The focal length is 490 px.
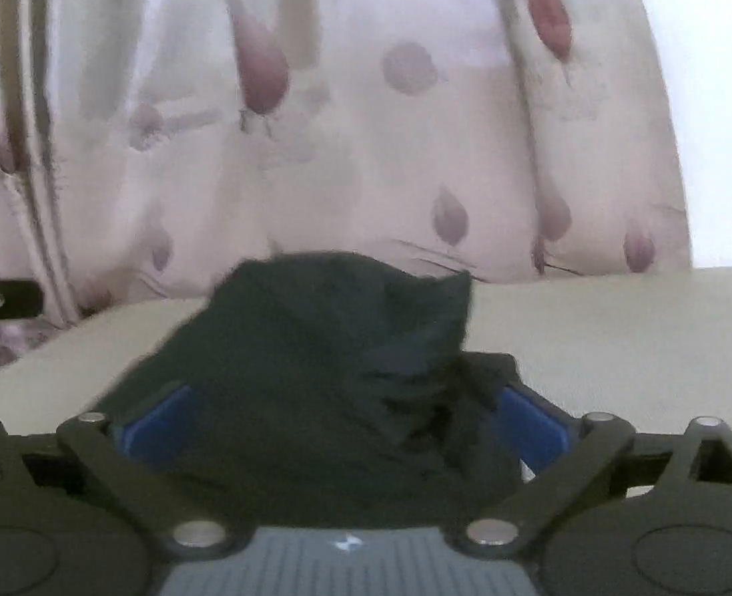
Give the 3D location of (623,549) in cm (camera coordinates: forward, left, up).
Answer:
(5.3, -3.4, -3.3)

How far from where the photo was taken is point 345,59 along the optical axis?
0.661 meters

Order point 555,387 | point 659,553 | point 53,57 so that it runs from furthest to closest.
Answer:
point 53,57 → point 555,387 → point 659,553

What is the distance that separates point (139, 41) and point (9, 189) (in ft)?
1.333

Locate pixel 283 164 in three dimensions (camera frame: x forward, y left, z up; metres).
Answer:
(0.717, 0.123, 0.200)

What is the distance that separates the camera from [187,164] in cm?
79.9

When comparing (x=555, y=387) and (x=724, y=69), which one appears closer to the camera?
(x=555, y=387)

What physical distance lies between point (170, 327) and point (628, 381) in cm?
64.5

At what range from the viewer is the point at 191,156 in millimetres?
792

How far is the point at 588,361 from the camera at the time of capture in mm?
481

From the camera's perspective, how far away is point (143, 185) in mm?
818

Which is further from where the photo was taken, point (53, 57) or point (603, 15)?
point (53, 57)

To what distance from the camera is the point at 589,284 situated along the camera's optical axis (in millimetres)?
681

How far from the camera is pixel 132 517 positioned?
0.062 meters

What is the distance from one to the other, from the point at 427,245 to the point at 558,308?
0.754ft

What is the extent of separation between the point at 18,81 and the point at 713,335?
1.221m

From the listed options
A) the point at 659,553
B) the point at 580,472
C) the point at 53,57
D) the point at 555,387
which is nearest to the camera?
the point at 659,553

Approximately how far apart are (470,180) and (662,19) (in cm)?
39.7

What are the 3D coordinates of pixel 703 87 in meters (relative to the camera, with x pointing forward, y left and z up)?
(0.561, -0.506, 0.300)

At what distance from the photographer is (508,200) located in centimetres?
70.1

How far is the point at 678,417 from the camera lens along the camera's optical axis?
0.362 m

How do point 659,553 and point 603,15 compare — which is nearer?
point 659,553

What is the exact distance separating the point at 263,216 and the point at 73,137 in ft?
1.301
